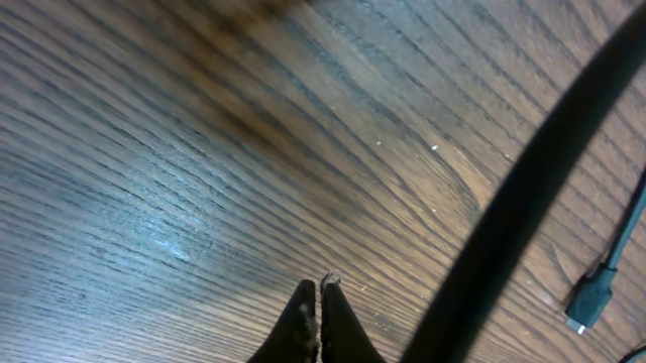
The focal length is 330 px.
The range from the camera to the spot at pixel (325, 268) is 5 in.
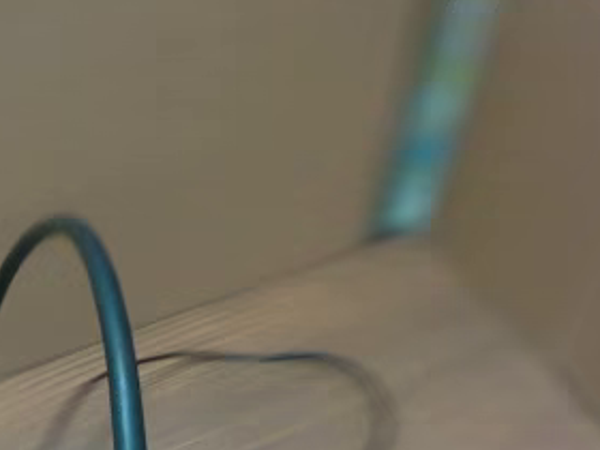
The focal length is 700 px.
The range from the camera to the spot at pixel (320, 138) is 26 in.
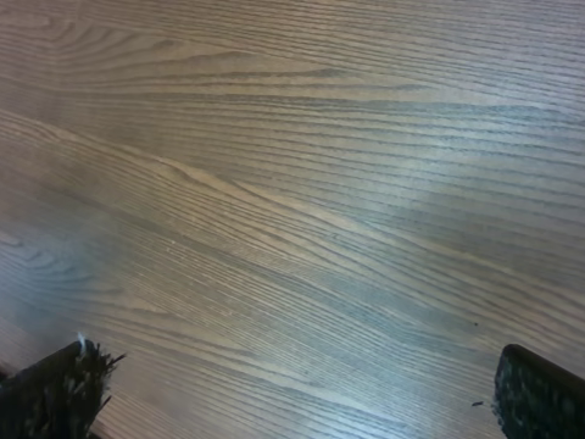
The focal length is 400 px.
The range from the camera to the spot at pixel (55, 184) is 20 in.
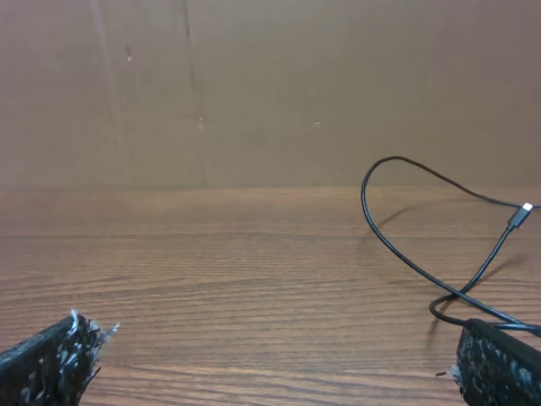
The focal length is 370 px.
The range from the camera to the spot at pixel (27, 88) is 24 in.
